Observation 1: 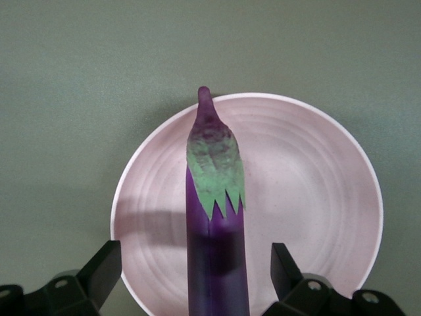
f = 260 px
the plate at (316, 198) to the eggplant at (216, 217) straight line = 9.6 cm
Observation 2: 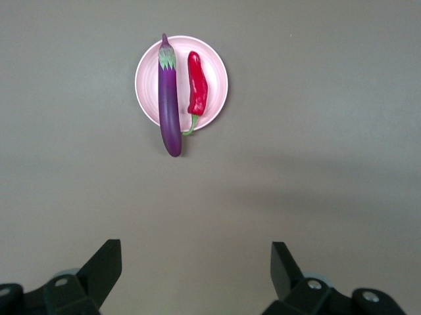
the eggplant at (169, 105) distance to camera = 51.5 cm
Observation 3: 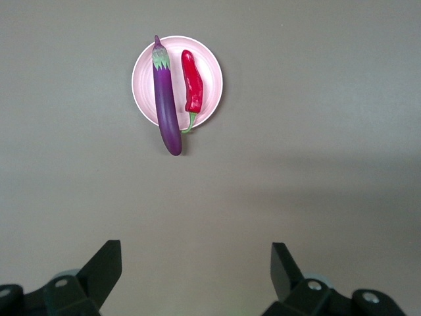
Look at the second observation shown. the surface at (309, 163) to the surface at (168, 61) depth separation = 8.0 cm
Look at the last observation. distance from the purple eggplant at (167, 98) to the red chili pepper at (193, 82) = 6.6 cm
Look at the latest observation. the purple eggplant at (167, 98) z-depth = 52.4 cm
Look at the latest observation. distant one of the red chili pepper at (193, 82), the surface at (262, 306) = the surface at (262, 306)
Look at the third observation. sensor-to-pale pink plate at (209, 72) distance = 55.5 cm
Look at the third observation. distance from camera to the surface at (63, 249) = 64.4 cm
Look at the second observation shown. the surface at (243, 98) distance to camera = 56.7 cm
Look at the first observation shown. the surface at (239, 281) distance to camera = 15.3 cm
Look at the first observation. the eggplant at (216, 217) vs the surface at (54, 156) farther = the surface at (54, 156)
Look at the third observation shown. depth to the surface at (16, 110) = 60.1 cm
